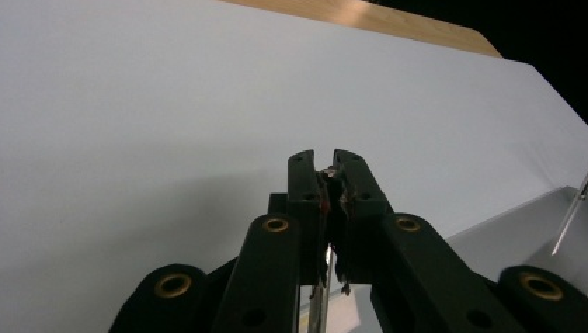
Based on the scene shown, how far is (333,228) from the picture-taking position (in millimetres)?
92

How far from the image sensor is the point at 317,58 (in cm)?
22.9

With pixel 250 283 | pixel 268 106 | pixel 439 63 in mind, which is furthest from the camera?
pixel 439 63

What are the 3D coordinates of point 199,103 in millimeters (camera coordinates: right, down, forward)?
(-49, -33, 158)

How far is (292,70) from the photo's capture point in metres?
0.207

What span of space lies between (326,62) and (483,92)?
218mm

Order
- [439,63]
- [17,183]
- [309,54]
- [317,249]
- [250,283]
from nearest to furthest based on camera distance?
[250,283], [317,249], [17,183], [309,54], [439,63]

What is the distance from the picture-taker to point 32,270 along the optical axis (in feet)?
0.309

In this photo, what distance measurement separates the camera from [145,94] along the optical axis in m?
0.146

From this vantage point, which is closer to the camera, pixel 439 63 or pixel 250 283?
pixel 250 283

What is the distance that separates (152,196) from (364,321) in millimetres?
97

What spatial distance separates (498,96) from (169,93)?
1.206 ft

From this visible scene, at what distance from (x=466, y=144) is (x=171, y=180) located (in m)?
0.239

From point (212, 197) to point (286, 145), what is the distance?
0.054 meters

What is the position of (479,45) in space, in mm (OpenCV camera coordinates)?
(302, -197, 493)

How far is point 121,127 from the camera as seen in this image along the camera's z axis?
0.433 ft

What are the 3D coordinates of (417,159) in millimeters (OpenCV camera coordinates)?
(87, -5, 215)

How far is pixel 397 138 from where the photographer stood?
0.218 meters

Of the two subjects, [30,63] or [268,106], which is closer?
[30,63]

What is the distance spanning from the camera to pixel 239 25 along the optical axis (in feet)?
0.683

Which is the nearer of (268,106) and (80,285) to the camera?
(80,285)

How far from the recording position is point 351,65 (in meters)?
0.245

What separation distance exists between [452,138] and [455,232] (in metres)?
0.095
